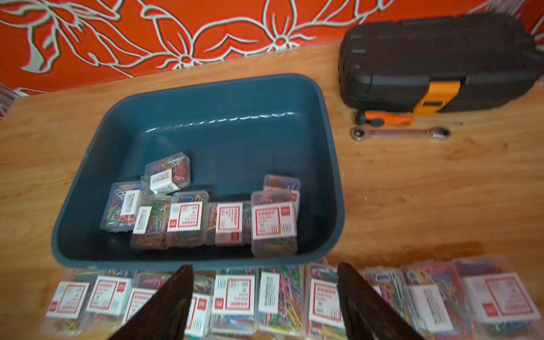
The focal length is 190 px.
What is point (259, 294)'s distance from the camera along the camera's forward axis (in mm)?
220

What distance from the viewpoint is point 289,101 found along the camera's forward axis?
0.320 metres

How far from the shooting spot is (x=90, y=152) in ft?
0.929

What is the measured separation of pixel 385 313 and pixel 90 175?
0.365 meters

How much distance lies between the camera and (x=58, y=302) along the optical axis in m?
0.246

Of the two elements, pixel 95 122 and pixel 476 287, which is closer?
pixel 476 287

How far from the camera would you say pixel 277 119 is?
340 mm

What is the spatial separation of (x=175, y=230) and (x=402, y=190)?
31.8 centimetres

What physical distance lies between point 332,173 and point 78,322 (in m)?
0.353

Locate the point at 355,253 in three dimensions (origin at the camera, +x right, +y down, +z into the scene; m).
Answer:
(0.113, 0.104, 0.242)

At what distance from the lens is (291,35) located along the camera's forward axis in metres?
0.436

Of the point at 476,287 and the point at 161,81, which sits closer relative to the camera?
the point at 476,287

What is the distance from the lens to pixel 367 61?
288 mm

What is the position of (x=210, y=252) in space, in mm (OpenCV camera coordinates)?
(-74, 106, 251)

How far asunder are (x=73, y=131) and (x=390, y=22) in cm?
65.4

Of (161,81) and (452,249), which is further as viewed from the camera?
(161,81)

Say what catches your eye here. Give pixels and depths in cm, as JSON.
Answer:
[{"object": "orange latch", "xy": [441, 94], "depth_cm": 26.6}, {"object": "storage box", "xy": [223, 138], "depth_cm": 34.2}, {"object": "screwdriver", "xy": [385, 117], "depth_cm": 29.4}, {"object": "wrench", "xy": [400, 132], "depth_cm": 30.0}]

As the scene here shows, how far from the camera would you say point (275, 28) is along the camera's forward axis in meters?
0.423
